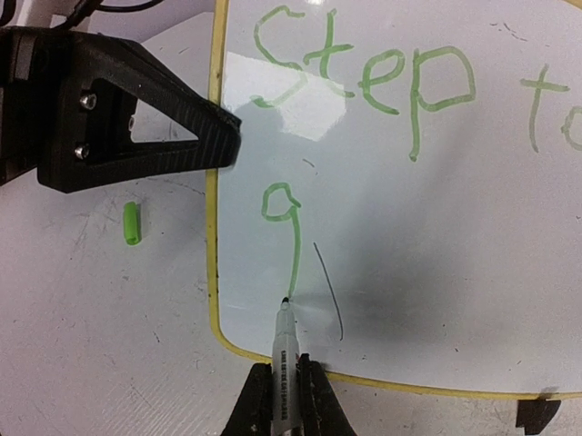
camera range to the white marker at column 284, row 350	0.10 m.
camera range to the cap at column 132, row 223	0.26 m.
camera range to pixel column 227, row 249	0.15 m.
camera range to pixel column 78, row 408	0.17 m.
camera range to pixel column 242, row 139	0.12 m.
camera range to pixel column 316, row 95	0.11 m.
